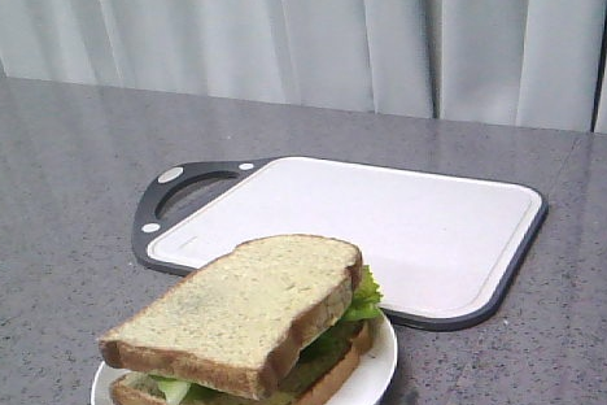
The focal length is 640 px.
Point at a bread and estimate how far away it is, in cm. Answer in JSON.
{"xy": [236, 342], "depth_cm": 33.6}
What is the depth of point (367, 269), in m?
0.430
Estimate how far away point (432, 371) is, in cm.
40.9
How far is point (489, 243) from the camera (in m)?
0.531
